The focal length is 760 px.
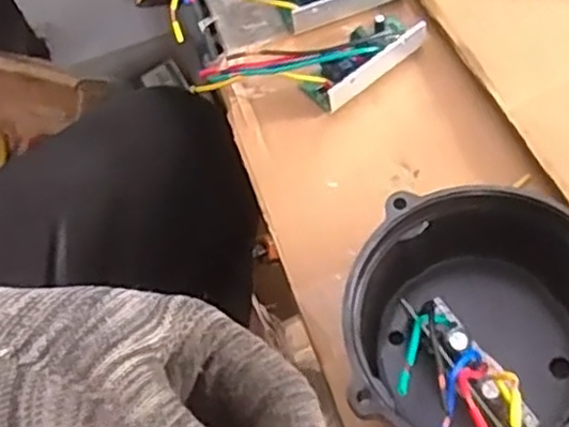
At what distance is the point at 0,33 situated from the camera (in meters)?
0.93

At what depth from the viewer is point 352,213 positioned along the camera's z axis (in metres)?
0.45

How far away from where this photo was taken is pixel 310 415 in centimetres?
22.8

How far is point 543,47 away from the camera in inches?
18.50

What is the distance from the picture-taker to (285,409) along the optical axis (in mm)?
227

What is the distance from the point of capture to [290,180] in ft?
1.51

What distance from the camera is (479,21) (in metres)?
0.48

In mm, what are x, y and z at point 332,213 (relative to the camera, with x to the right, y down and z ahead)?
(29, 0, 452)

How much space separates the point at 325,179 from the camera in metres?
0.46

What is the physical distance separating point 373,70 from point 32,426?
33.0 centimetres

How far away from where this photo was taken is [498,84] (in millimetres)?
460

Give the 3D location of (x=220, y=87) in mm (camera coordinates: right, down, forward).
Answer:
(-41, -82, 488)

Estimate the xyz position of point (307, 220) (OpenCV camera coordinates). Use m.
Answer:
(0.014, 0.004, 0.450)

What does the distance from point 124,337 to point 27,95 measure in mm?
774

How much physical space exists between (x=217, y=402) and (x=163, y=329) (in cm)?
2.9
